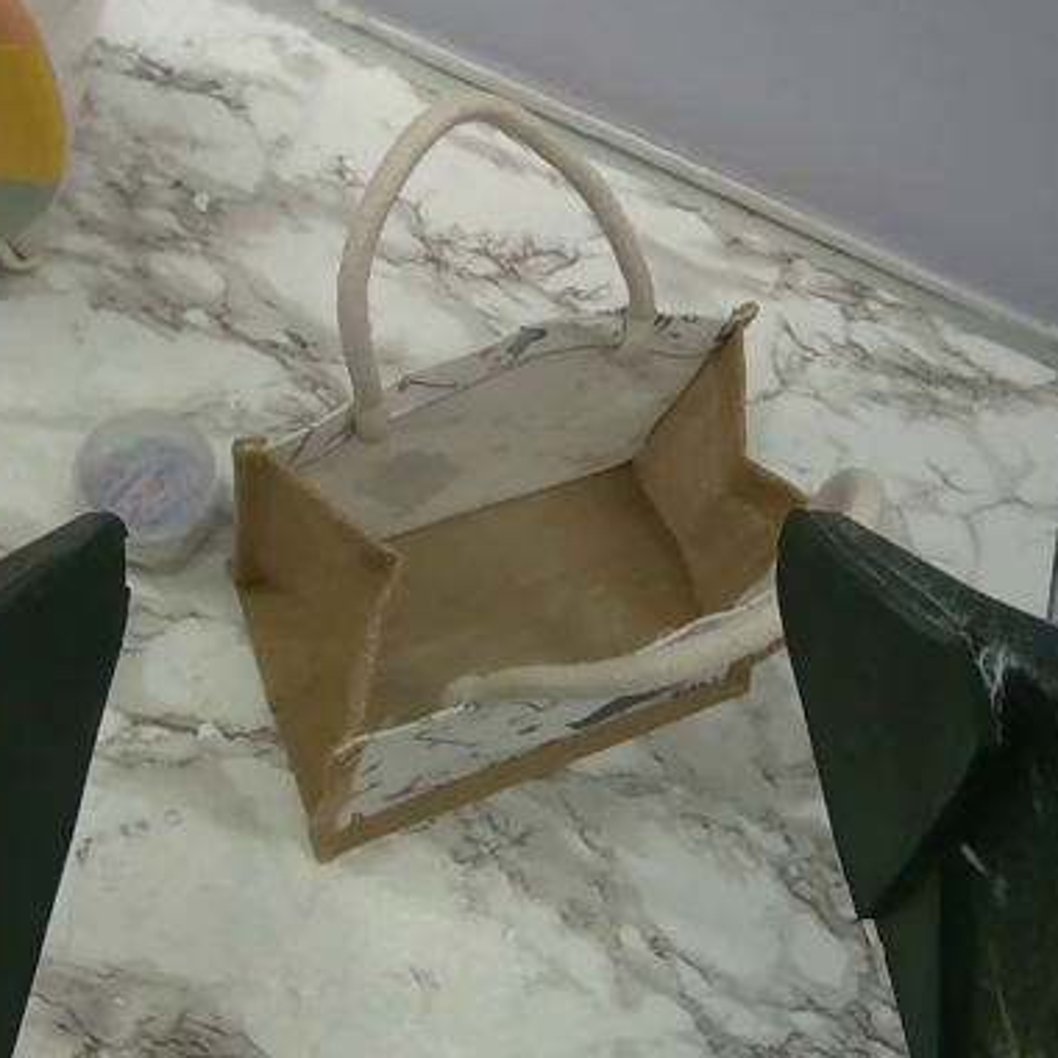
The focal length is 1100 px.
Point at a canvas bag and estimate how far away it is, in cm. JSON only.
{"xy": [502, 563], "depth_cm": 53.6}
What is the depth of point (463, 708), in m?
0.349
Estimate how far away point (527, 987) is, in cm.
45.5
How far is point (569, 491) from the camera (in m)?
0.563
